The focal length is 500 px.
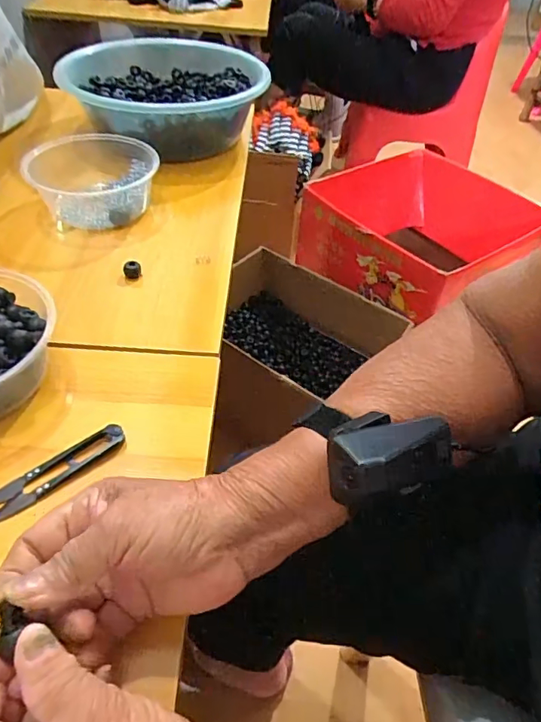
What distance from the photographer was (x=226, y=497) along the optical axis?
25.1cm

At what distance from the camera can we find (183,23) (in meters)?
1.172

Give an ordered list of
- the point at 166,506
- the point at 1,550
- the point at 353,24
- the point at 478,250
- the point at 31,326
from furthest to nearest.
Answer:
the point at 353,24
the point at 478,250
the point at 31,326
the point at 1,550
the point at 166,506

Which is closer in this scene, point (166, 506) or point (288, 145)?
point (166, 506)

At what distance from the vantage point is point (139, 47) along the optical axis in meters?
0.744

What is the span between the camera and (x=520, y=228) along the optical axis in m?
1.074

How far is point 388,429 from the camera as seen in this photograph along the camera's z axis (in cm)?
24.7

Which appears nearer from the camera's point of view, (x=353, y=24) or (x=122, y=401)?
(x=122, y=401)

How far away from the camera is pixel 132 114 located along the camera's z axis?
59.0cm

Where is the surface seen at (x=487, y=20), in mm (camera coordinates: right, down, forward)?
(578, -904, 1316)

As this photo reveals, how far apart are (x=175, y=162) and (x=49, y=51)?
901mm

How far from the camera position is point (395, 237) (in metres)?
1.192

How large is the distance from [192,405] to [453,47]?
1396 millimetres

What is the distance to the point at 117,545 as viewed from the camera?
0.228 m

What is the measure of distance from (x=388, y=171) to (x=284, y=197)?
271 mm

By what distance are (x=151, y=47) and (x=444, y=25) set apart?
2.809 ft

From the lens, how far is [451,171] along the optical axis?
106.1 centimetres

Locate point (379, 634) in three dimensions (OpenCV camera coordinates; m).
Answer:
(0.078, 0.196, 0.355)

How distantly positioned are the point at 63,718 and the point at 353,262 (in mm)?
815

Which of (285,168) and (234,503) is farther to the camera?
(285,168)

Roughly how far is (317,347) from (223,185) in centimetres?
43.8

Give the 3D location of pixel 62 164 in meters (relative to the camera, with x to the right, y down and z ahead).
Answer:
(-0.260, -0.246, 0.620)

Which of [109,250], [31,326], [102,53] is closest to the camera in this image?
[31,326]
